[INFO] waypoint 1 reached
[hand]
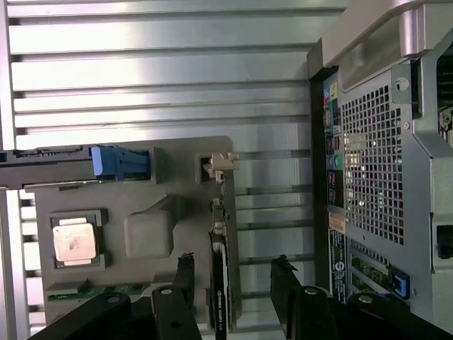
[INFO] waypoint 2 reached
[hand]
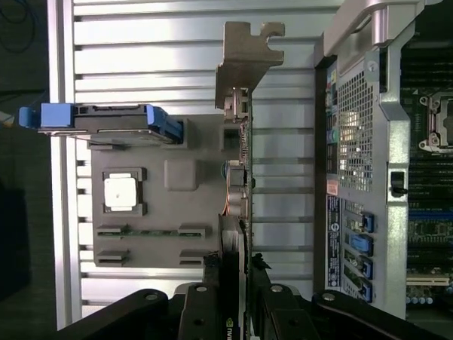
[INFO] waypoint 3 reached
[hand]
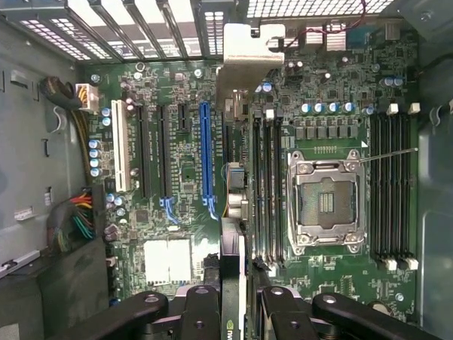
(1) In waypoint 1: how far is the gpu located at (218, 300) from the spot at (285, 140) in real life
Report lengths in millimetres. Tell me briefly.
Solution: Roughly 183 mm in a straight line.
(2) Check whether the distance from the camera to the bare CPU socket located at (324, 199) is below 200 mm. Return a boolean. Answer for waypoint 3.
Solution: False
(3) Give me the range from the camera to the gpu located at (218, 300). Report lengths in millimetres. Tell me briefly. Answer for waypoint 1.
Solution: Approximately 250 mm.
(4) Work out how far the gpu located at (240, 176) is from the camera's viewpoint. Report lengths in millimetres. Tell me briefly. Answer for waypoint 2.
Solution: Close to 146 mm.
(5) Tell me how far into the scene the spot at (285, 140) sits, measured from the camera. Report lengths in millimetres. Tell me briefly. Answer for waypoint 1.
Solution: The camera is 337 mm from the spot at (285, 140).
